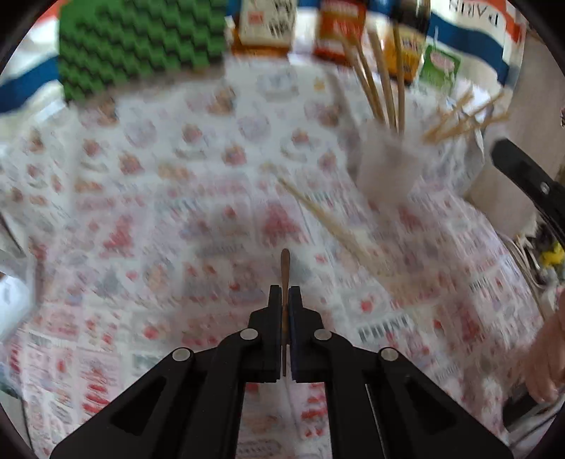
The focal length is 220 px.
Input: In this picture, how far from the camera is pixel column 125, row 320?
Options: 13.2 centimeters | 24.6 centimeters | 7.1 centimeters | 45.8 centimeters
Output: 13.2 centimeters
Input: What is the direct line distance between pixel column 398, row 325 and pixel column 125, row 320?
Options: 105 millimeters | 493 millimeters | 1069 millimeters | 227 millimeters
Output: 227 millimeters
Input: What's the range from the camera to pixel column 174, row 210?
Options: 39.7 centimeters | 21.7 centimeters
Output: 21.7 centimeters
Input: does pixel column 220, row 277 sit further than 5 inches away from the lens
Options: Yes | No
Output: Yes
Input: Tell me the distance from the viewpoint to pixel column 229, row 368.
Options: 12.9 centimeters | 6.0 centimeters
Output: 6.0 centimeters
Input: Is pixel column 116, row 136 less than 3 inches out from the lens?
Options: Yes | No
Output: No
